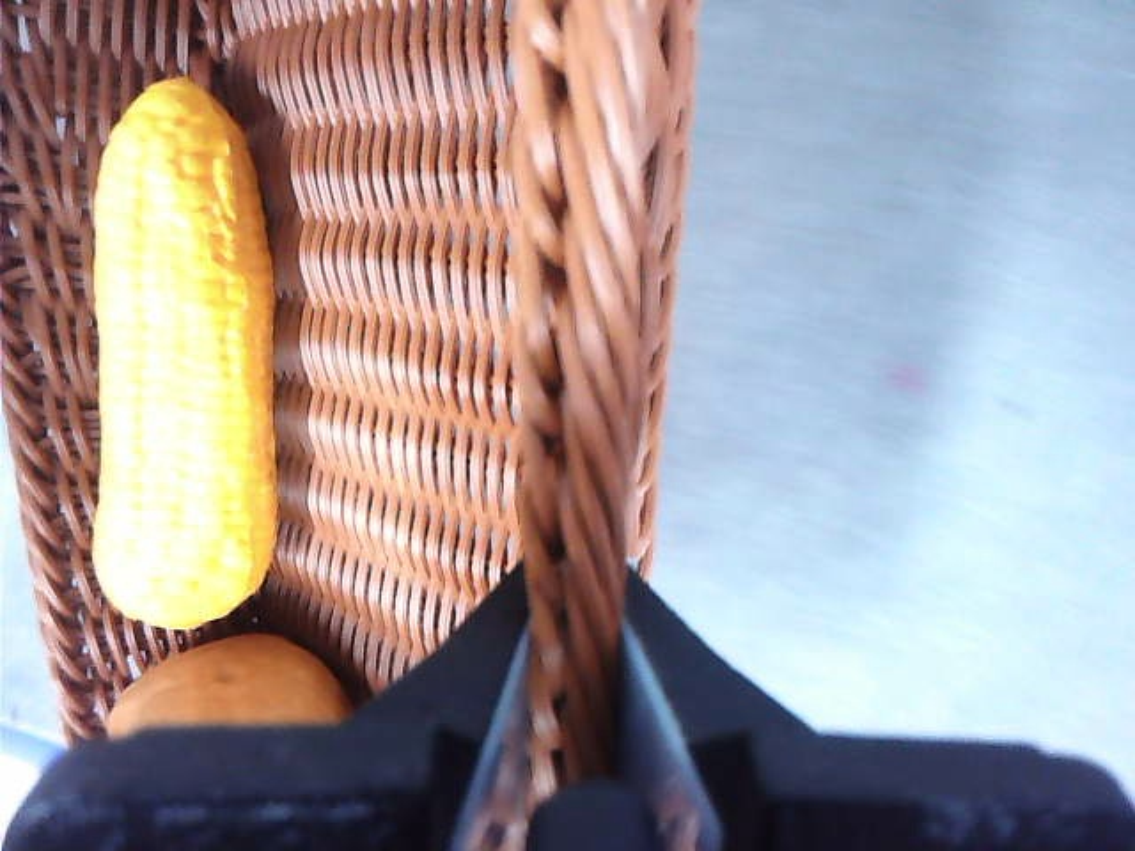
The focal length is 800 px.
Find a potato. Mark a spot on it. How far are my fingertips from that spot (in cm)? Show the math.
Where the fingertips would meet: at (580, 577), depth ~ 13.4 cm
Potato: at (233, 681), depth ~ 21.0 cm
Ahead = object depth - fingertip depth = 21.0 - 13.4 = 7.6 cm
Right of the fingertips ~ -9.1 cm
Down from the fingertips ~ 4.2 cm
Straight-line distance = sqrt(ahead**2 + right**2 + down**2) = sqrt(7.6**2 + (-9.1)**2 + 4.2**2) = 12.6 cm
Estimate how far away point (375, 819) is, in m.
0.054
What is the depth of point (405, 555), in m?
0.202
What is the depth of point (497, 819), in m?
0.071
